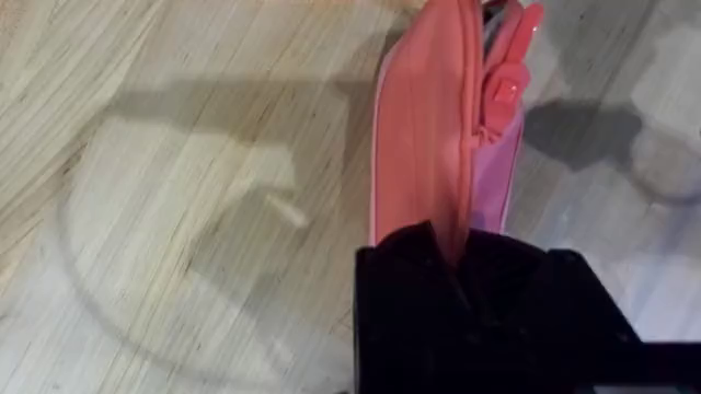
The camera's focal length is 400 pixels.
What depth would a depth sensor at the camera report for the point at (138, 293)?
239 mm
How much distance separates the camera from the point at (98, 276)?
235 mm
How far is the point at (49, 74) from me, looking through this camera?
222 mm
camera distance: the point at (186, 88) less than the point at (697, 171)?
yes
